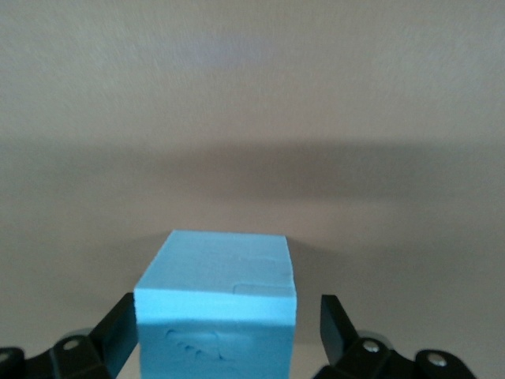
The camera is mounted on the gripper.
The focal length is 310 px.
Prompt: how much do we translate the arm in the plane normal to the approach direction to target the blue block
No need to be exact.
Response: 4 millimetres to the left; 28 millimetres up.

